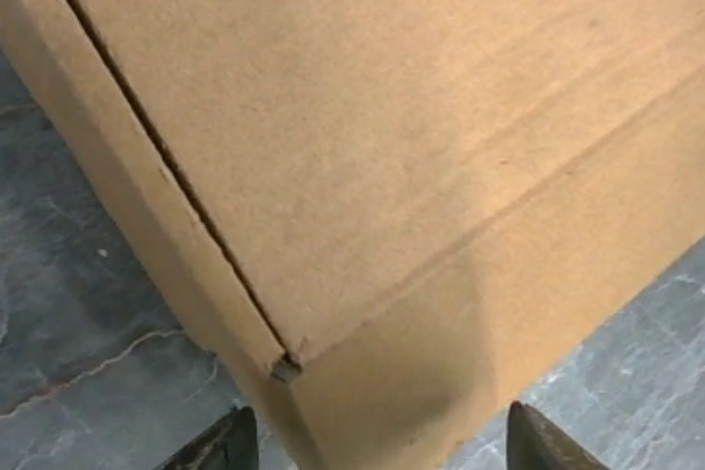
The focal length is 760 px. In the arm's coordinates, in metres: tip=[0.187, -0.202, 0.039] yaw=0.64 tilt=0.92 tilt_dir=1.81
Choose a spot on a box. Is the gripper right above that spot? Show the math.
Box: at (402, 120)
Where the gripper would land: (378, 429)
Error right in the image ≈ -0.007 m (measured in the arm's xy plane; from this camera angle, the point appears right of the landing spot)
Error up in the image ≈ 0.055 m
Image right, in the arm's axes = (cos(yaw), sin(yaw)) = (cos(0.64), sin(0.64)) = (0.802, 0.597)
Image up, in the arm's axes = (-sin(yaw), cos(yaw)) = (-0.597, 0.802)
Move = error right × image right + error up × image up = -0.007 × (0.802, 0.597) + 0.055 × (-0.597, 0.802) = (-0.038, 0.040) m
Target = tip + move = (0.187, -0.202) + (-0.038, 0.040) = (0.149, -0.162) m
Distance to move = √((-0.038)² + 0.040²) = 0.055 m
Lined up (within 0.02 m)? 0.055 ≥ 0.02, so no
